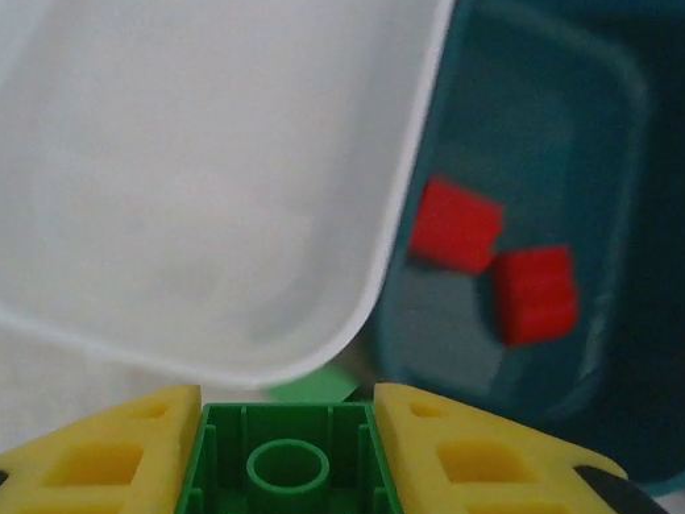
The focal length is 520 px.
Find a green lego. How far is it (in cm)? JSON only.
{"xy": [298, 467], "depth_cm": 8.6}
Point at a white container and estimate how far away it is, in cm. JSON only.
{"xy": [166, 160], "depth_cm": 24.4}
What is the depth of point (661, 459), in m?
0.216
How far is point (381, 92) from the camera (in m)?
0.241
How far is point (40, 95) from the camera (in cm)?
23.7
